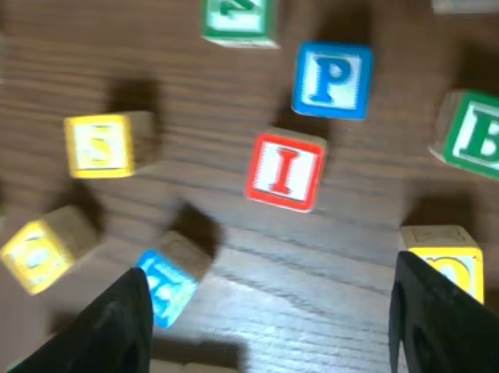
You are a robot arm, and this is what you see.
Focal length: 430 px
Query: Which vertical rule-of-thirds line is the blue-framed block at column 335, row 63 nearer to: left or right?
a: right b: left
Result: a: right
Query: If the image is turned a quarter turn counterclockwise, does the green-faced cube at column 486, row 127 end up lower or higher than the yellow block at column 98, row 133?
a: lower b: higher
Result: b: higher
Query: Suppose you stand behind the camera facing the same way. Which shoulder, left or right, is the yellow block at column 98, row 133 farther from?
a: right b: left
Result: a: right
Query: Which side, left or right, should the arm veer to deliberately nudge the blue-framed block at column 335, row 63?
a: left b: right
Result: b: right
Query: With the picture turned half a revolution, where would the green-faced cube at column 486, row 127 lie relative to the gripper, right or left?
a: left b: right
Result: a: left
